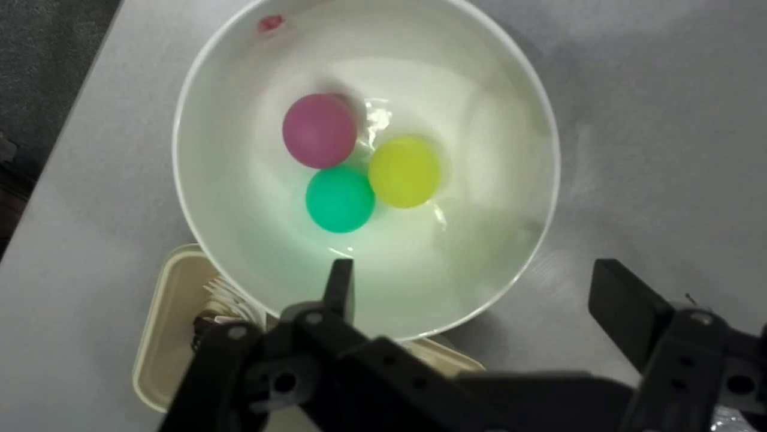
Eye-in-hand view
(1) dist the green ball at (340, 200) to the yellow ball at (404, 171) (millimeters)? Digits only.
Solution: 38
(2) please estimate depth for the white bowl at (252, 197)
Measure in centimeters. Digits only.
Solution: 25.2
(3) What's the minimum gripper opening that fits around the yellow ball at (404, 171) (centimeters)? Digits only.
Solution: 4.1
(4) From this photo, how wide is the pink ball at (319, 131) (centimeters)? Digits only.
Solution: 3.8
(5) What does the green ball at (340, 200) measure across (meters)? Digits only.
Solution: 0.038
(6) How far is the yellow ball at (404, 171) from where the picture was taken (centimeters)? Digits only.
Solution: 23.8
